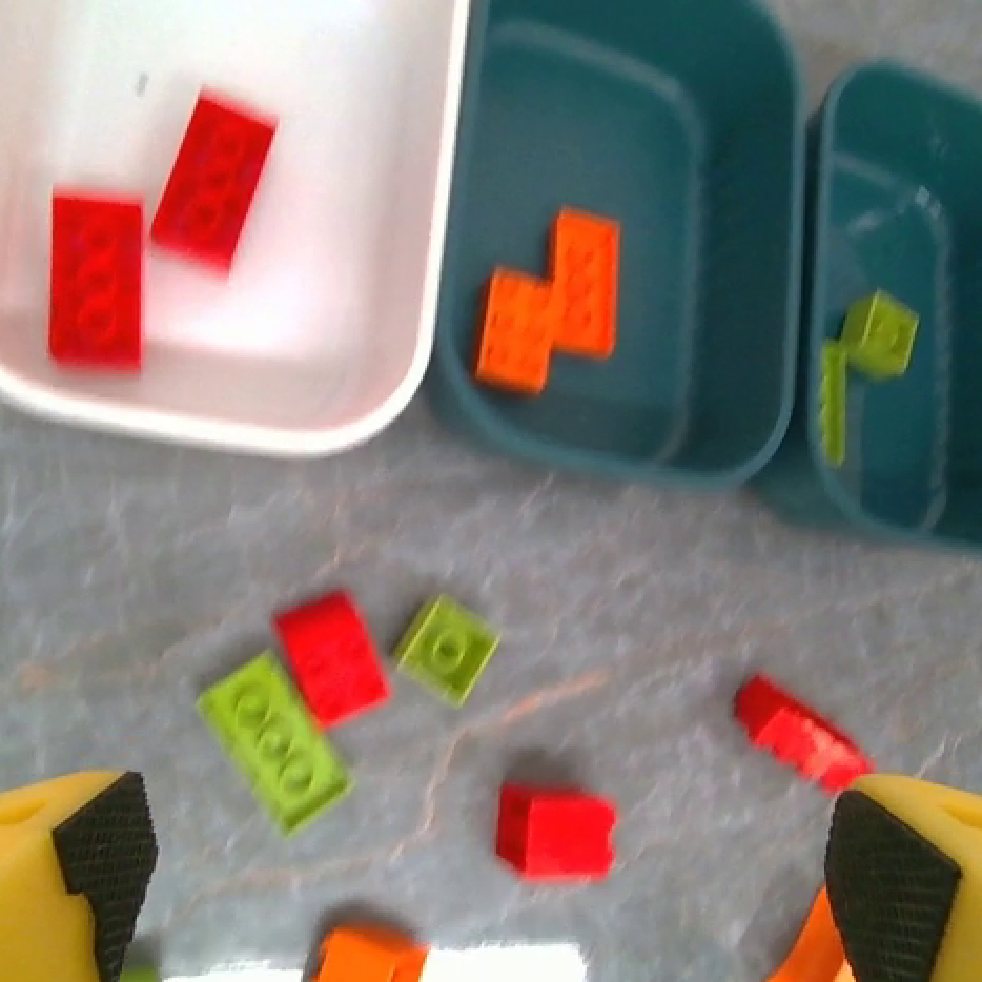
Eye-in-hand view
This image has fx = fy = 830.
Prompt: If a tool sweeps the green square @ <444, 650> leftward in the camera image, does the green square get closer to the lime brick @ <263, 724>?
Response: Yes

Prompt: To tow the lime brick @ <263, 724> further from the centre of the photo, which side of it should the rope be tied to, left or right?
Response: Left

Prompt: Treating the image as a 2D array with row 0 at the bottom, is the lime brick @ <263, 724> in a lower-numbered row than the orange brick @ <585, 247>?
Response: Yes

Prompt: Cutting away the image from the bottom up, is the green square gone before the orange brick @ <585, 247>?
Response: Yes

